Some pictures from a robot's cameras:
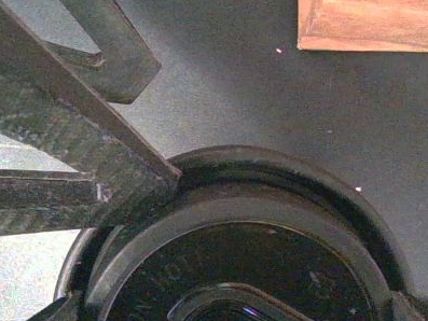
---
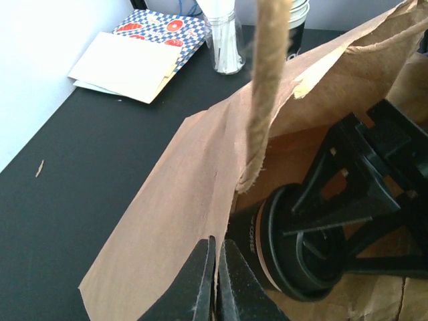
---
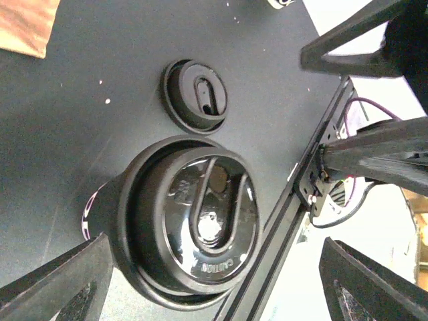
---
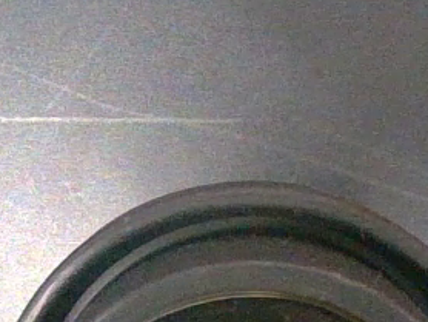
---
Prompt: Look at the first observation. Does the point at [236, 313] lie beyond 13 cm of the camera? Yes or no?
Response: no

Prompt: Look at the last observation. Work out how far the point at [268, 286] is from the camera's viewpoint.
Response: about 8.3 cm

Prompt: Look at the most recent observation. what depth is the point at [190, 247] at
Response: about 9.3 cm

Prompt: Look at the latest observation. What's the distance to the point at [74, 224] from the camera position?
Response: about 20.7 cm

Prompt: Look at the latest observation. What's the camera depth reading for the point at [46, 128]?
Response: about 20.8 cm

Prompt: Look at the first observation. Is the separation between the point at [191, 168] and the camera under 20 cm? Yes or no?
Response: yes

